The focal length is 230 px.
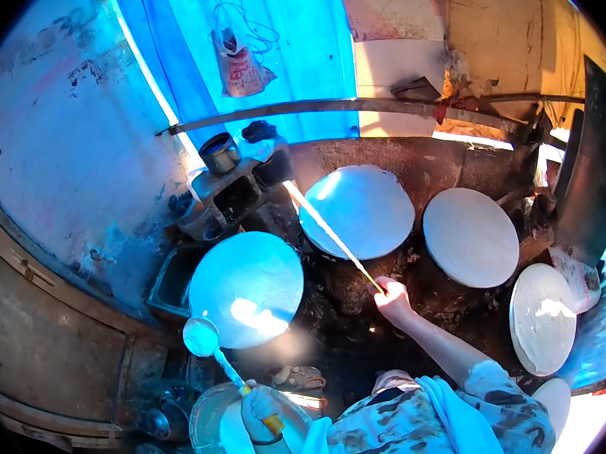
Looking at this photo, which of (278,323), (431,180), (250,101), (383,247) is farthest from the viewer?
(431,180)

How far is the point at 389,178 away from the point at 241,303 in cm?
63.8

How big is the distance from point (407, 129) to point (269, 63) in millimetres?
605

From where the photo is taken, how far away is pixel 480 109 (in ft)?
1.874

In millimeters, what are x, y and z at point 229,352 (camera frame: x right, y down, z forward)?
(-313, 535, 851)

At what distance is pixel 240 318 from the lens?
588 millimetres

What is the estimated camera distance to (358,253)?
65.5 centimetres

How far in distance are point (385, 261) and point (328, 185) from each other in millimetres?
331

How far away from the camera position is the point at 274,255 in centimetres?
68.8

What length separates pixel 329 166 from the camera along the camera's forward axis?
3.597 ft

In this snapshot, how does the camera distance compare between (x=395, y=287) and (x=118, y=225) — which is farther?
(x=118, y=225)

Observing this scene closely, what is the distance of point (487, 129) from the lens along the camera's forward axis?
64.9 centimetres

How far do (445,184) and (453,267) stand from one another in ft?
1.891

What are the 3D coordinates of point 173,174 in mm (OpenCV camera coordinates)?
(-712, -294, 1118)

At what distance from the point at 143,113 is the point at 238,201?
712mm

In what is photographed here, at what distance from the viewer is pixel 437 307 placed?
0.763 metres

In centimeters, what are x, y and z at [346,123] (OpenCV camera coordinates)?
(17.8, -43.3, 88.7)

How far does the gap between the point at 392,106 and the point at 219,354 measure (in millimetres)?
918

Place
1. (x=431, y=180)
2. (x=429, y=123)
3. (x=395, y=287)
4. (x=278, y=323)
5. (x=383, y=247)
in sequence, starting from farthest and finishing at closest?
(x=431, y=180) → (x=429, y=123) → (x=383, y=247) → (x=278, y=323) → (x=395, y=287)

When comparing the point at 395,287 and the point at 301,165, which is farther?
the point at 301,165

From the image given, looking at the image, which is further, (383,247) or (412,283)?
(412,283)

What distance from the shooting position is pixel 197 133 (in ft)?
3.514

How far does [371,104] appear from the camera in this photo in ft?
2.391
